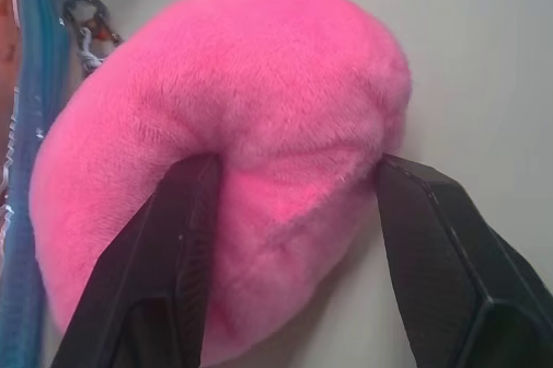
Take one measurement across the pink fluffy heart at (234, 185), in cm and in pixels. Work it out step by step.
Real span ≈ 7.3 cm
Endpoints: (83, 83), (341, 258)
Span in pixels = sqrt((341 - 83)^2 + (258 - 83)^2) = 312 px
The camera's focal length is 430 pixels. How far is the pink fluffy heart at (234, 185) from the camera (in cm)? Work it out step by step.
Depth = focal length * real span / span in pixels = 430 * 7.3 / 312 = 10.1 cm
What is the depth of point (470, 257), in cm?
6.3
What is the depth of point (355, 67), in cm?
8.9
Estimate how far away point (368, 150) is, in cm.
9.1
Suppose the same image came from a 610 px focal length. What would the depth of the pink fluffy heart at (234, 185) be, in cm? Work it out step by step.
Depth = focal length * real span / span in pixels = 610 * 7.3 / 312 = 14.3 cm
